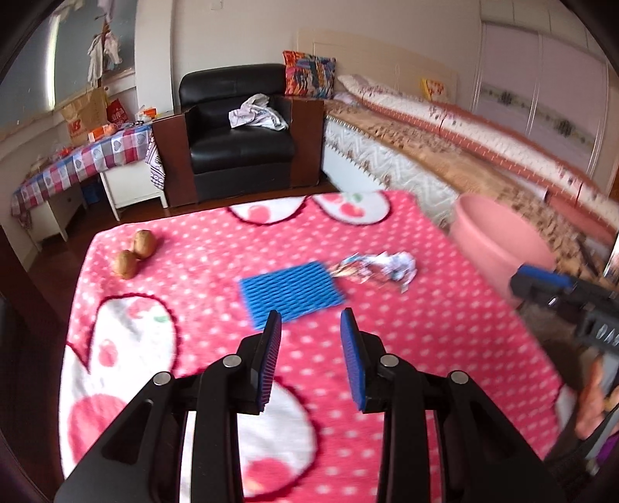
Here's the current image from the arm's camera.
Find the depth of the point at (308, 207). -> 33 centimeters.
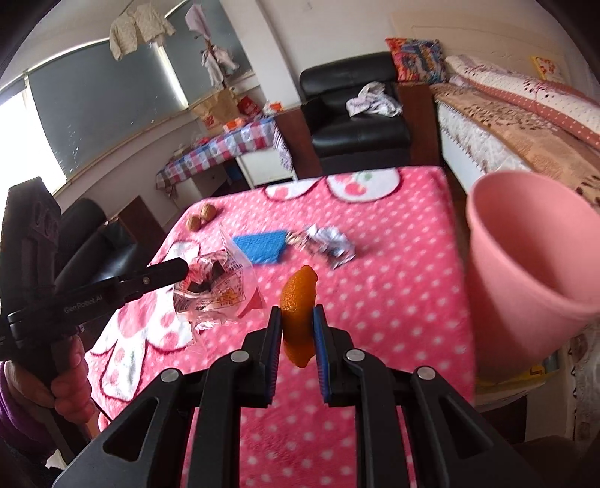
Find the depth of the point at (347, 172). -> 129 centimeters.
